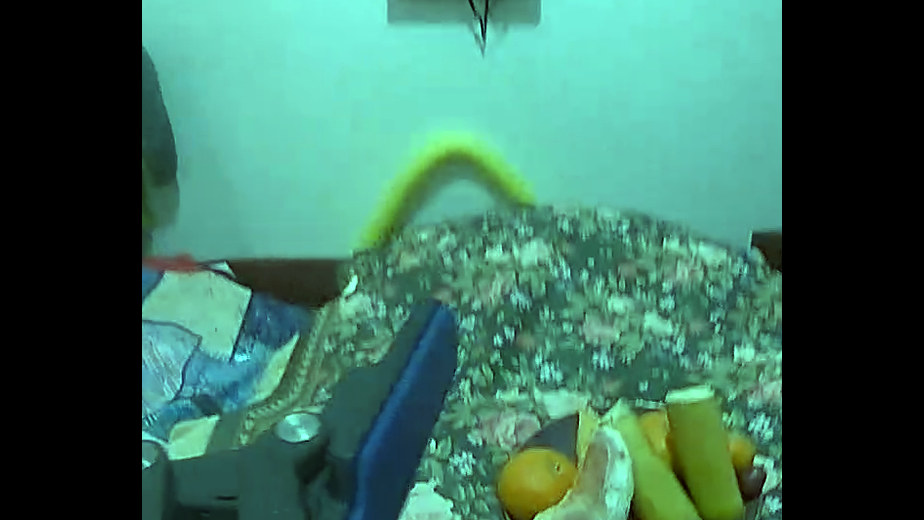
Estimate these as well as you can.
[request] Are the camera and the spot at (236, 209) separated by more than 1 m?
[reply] yes
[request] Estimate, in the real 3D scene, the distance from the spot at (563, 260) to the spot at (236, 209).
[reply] 1.27 m
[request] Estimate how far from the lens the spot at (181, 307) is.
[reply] 1.03 m
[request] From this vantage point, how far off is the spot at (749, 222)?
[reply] 1.73 m
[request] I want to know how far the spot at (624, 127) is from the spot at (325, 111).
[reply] 0.85 m
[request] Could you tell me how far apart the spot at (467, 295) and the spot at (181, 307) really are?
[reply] 0.59 m
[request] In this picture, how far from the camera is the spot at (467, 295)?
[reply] 0.78 m
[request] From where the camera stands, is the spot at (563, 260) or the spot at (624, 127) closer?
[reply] the spot at (563, 260)
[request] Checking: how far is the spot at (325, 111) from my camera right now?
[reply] 1.62 m
